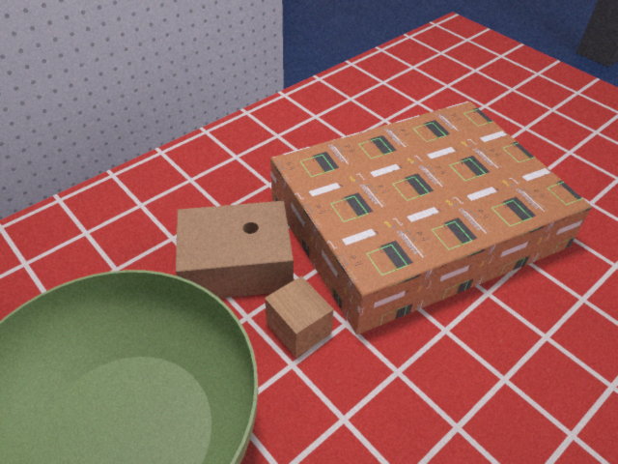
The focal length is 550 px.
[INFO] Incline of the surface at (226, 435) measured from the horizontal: 45 deg
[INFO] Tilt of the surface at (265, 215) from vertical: 90 deg
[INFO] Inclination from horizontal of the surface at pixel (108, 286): 83 deg
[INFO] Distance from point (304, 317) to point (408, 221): 9.9 cm
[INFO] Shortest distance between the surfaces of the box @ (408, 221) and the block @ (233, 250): 0.5 cm
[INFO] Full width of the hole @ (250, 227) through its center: 1.1 cm
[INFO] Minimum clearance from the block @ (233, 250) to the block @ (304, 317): 1.0 cm
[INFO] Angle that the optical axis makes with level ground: 47 deg
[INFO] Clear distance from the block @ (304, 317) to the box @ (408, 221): 1.4 cm
